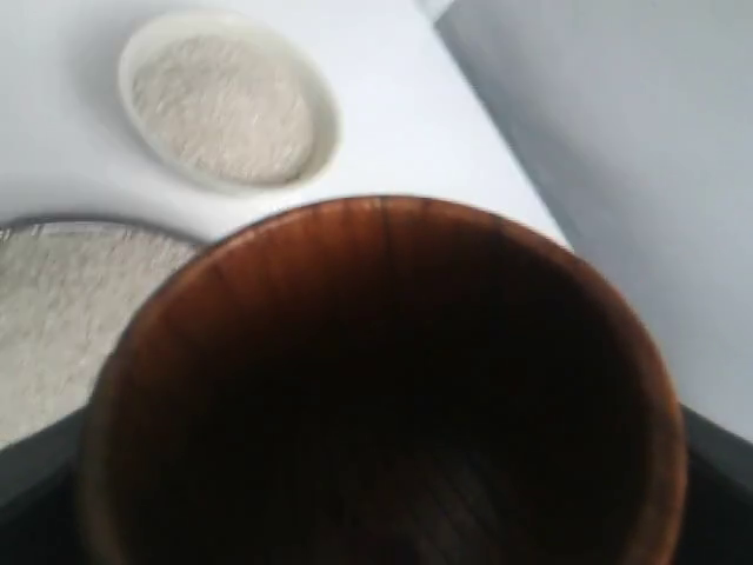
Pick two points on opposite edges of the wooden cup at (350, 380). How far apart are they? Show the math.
True size ≈ 7.1 cm
Edge pixels: (98, 380), (668, 380)
Size in the image = 668 - 98 = 570 px
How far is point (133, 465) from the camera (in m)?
0.073
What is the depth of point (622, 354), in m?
0.077
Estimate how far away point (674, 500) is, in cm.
6.2
